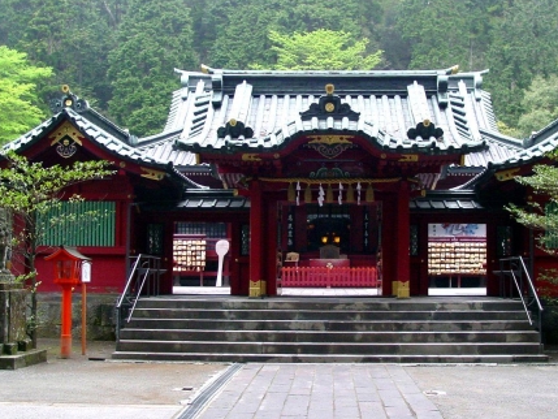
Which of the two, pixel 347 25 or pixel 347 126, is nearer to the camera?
pixel 347 126

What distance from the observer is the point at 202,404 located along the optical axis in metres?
8.98

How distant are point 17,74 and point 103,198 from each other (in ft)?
86.8

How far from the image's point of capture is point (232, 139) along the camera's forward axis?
1490 cm

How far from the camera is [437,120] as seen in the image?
17.4m

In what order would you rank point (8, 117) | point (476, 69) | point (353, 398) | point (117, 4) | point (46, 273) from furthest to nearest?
point (117, 4) → point (476, 69) → point (8, 117) → point (46, 273) → point (353, 398)

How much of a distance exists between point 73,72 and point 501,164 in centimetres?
3825

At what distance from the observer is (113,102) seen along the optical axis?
45.9 m

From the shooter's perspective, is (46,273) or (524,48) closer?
(46,273)

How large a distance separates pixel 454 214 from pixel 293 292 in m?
4.42

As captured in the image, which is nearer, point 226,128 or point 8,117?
point 226,128

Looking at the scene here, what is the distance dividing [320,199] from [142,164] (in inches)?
155

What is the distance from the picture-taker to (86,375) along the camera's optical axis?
11.5 meters

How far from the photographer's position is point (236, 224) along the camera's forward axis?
18236mm

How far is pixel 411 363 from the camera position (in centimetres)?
1289

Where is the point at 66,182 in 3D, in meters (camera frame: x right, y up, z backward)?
(-4.41, 0.56, -15.35)

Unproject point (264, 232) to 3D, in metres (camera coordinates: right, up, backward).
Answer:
(-0.32, -0.51, -16.24)

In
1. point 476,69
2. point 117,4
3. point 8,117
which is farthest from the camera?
point 117,4

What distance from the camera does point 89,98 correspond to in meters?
48.0

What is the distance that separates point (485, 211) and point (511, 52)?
98.1 feet

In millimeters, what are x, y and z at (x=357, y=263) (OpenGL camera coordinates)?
(2429, -1680, -22352)

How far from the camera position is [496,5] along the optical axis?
5111cm

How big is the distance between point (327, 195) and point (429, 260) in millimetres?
4249
